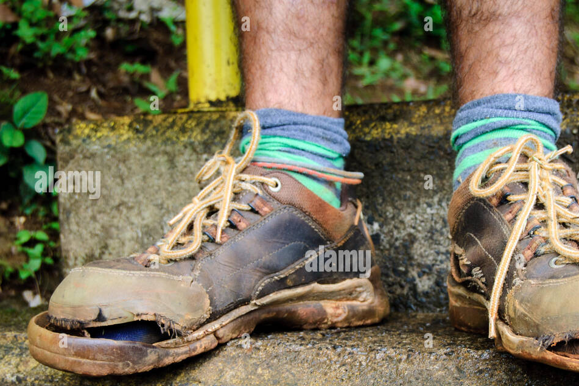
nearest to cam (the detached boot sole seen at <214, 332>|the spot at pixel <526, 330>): the spot at pixel <526, 330>
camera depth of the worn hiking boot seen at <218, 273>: 59.4cm
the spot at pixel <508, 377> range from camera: 54.2cm
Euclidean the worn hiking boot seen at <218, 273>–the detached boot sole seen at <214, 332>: 4.5cm
